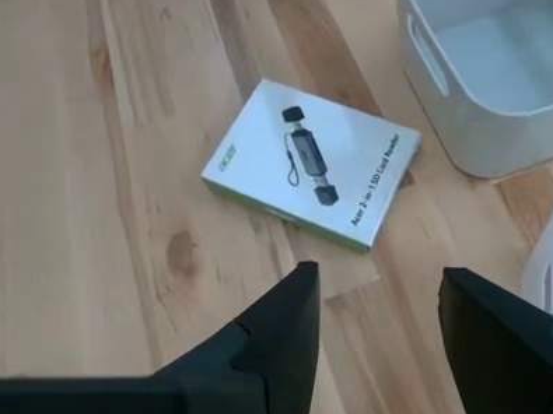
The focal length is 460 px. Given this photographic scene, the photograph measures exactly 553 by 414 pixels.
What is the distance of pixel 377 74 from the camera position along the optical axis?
1.038ft

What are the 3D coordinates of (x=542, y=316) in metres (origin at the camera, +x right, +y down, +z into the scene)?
(0.044, 0.018, 0.070)

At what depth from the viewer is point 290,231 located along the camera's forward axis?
28.0 cm

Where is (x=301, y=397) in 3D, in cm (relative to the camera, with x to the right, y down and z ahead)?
(0.5, 3.4, 8.2)

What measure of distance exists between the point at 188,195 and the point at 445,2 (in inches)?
8.53

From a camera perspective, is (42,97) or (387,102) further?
(42,97)

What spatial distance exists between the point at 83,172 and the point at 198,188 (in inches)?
3.26

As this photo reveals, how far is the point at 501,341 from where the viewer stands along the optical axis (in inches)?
2.67

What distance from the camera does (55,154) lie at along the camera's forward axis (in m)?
0.34

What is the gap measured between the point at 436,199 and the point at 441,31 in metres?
0.13

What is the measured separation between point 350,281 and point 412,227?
50 millimetres

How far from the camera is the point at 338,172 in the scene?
27.2cm

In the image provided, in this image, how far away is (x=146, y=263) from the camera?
0.952ft

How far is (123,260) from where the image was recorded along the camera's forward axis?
0.964 ft

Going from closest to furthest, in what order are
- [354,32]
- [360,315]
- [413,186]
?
[360,315] → [413,186] → [354,32]

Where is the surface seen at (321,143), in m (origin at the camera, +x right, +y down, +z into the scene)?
(0.029, -0.040, 0.282)

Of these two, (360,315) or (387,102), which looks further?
(387,102)

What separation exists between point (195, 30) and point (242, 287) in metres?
0.21

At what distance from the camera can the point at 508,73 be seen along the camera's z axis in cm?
29.3

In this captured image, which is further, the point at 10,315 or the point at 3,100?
the point at 3,100

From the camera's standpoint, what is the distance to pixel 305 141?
0.935ft

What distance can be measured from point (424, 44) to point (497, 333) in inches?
8.54

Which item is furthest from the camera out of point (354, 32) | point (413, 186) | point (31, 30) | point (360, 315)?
point (31, 30)
